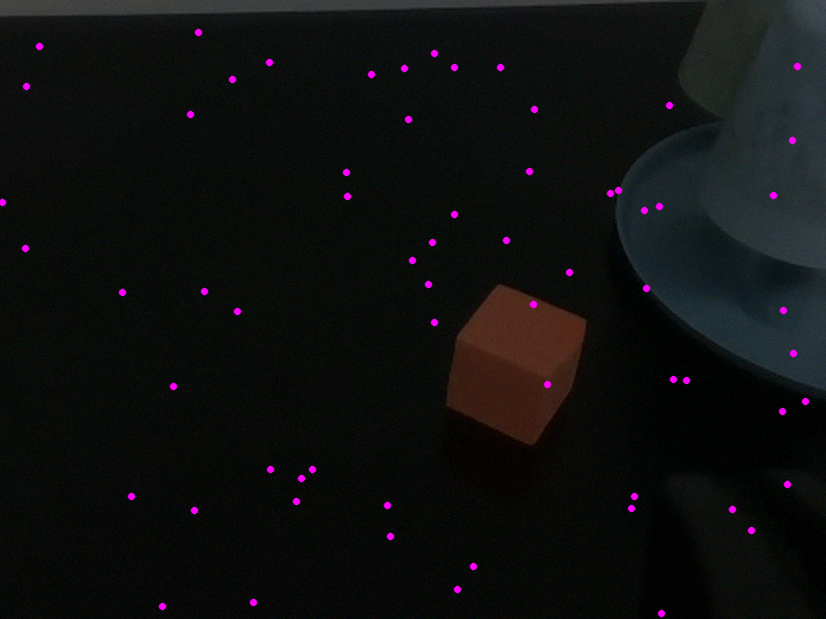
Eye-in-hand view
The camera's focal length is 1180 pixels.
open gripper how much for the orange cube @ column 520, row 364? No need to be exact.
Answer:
2 inches
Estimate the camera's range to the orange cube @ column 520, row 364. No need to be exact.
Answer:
17 inches
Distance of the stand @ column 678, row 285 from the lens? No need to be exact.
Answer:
20 inches
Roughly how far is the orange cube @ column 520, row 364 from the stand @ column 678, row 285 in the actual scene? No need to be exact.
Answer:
5 inches
